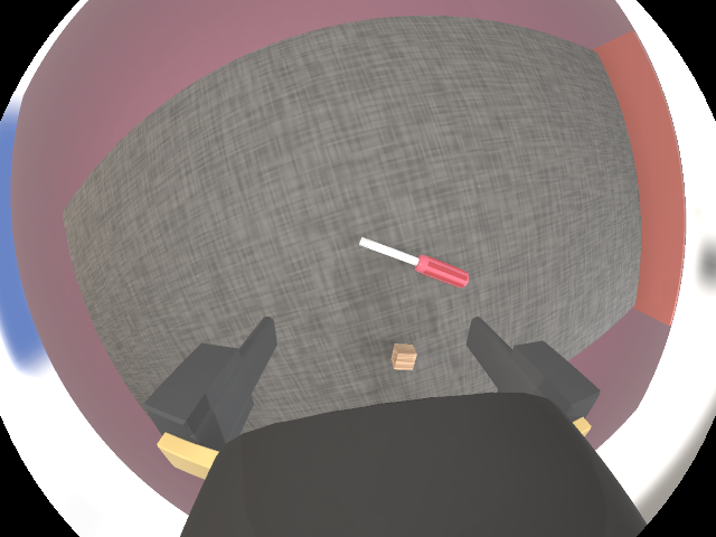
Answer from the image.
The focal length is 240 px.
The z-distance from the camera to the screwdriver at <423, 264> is 0.259 m.
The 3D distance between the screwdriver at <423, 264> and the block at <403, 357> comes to 0.118 m.
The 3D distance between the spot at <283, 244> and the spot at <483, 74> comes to 0.356 m.
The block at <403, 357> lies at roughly 0.282 m from the camera.
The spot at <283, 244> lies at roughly 0.270 m from the camera.
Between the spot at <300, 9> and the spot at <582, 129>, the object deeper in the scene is the spot at <300, 9>.
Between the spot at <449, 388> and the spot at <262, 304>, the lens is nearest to the spot at <262, 304>.
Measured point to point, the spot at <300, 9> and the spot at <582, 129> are 1.209 m apart.
